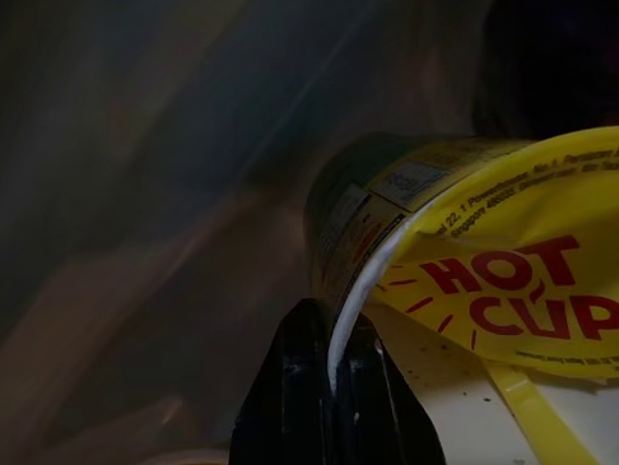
Please estimate how far the surface at column 452, row 235 lies from the surface at column 401, row 245. Report lengths in centimetres. Reply in plain English.
Answer: The vector from the surface at column 452, row 235 to the surface at column 401, row 245 has a length of 1.3 centimetres.
how about the surface at column 603, row 455, is it farther than 5.7 centimetres from the camera
Answer: Yes.
I want to know how far the surface at column 452, row 235 is from the camera. Report lengths in centimetres. Reply in plain English.
Answer: Along the camera's viewing axis, the surface at column 452, row 235 is 8.4 centimetres out.
Please determine how far apart the surface at column 408, row 195 and the surface at column 594, row 213 are. Report lengths in centimetres. Reply in plain English.
Answer: From the surface at column 408, row 195 to the surface at column 594, row 213 it is 3.6 centimetres.
How far back from the lens is the surface at column 594, row 213? Report lengths in centimetres. Reply in plain English.
Answer: Looking through the camera, the surface at column 594, row 213 is about 9.2 centimetres away.
